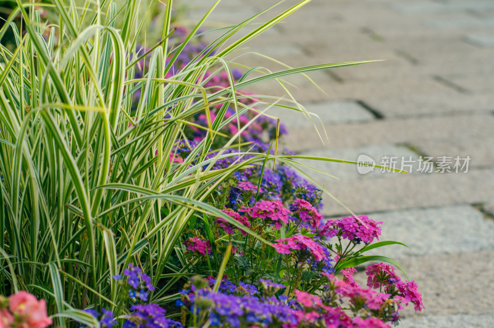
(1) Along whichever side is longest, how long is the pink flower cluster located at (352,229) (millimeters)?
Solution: 56 mm.
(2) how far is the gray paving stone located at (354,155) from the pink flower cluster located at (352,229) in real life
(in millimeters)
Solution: 426 mm.
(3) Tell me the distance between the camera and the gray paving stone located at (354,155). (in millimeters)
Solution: 1123 mm.
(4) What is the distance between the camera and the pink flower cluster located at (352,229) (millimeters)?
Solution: 708 mm.
